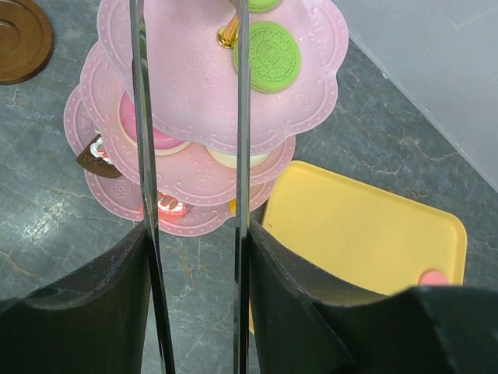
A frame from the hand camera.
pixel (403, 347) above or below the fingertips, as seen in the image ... below
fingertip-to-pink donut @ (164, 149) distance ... 14.5 cm
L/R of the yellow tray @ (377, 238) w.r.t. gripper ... right
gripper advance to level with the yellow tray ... 15.0 cm
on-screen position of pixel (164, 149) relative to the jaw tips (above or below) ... above
